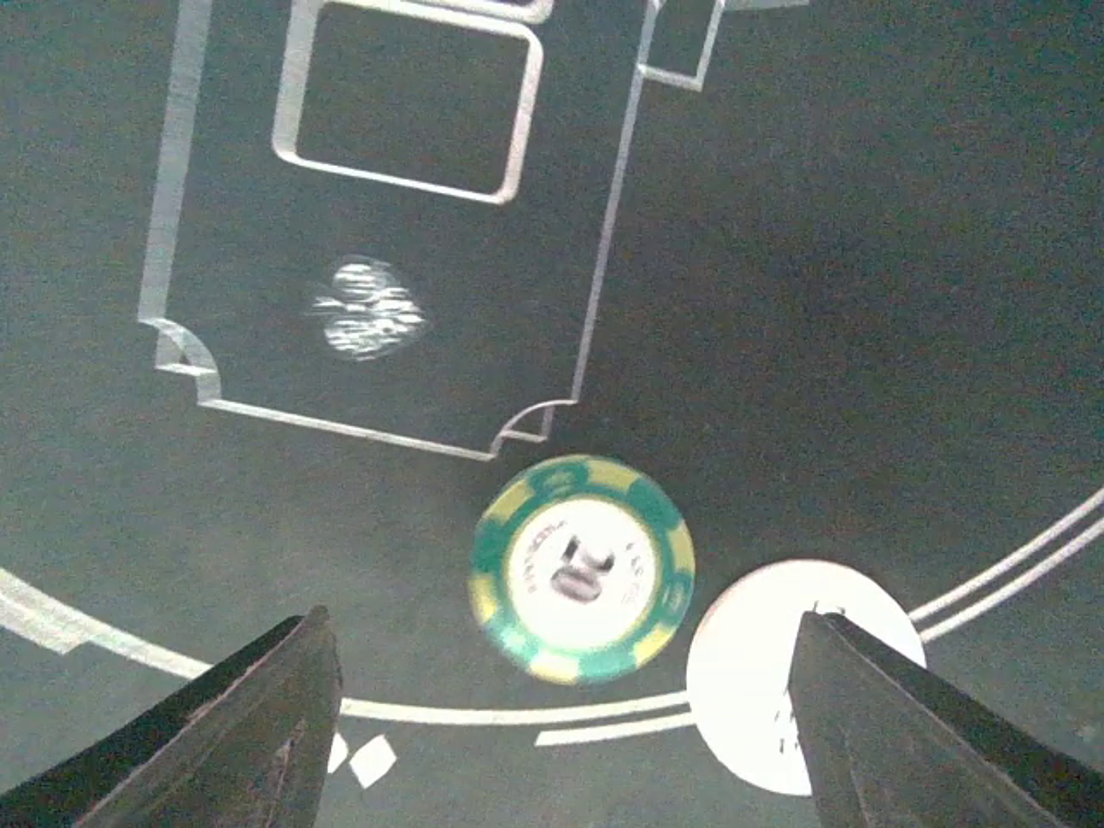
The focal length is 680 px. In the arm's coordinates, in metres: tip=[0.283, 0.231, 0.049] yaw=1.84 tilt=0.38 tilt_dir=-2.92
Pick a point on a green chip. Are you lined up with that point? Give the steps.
Green chip: pixel (580, 585)
Where the gripper would land: (560, 593)
Gap right in the picture ≈ 0.003 m
Gap up in the picture ≈ 0.001 m
Picture right, in the arm's axes = (cos(yaw), sin(yaw)) = (cos(1.84), sin(1.84)) = (-0.266, 0.964)
Picture up, in the arm's axes = (-sin(yaw), cos(yaw)) = (-0.964, -0.266)
Move = gap right × picture right + gap up × picture up = 0.003 × (-0.266, 0.964) + 0.001 × (-0.964, -0.266) = (-0.002, 0.003) m
Goal = tip + move = (0.283, 0.231) + (-0.002, 0.003) = (0.281, 0.234) m
Length of the move = √((-0.002)² + 0.003²) = 0.004 m
Lined up (within 0.02 m)? 0.004 < 0.02, so yes
